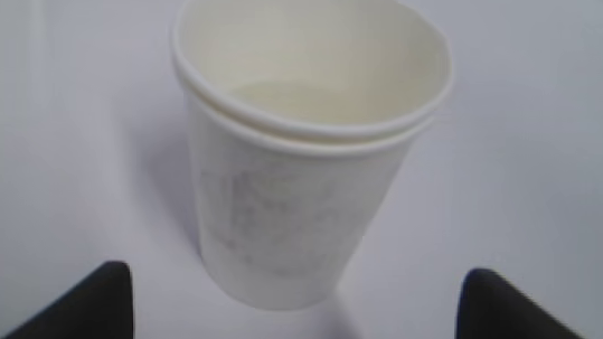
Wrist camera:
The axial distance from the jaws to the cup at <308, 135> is 7 mm.
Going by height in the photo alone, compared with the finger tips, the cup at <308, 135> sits higher.
